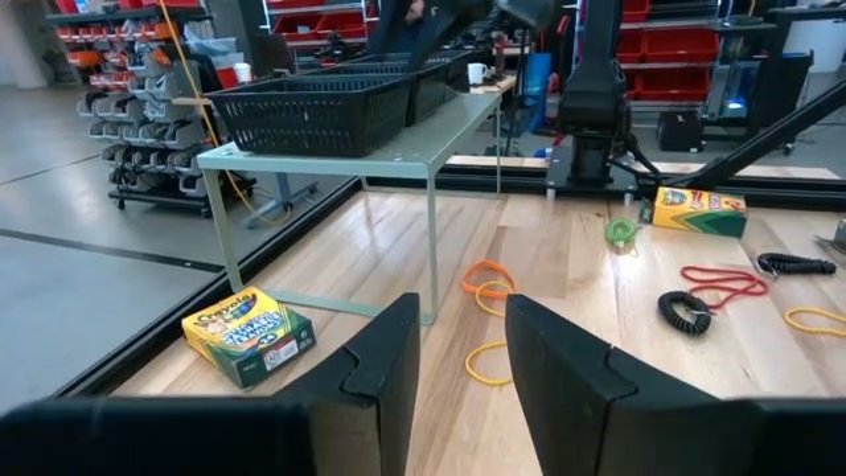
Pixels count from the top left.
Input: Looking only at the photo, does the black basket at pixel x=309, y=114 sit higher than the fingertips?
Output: yes
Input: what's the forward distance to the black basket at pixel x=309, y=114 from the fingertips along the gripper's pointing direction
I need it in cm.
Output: 25.4
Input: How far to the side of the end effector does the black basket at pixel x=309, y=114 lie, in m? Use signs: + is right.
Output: -0.103
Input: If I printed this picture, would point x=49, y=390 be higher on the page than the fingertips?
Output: no
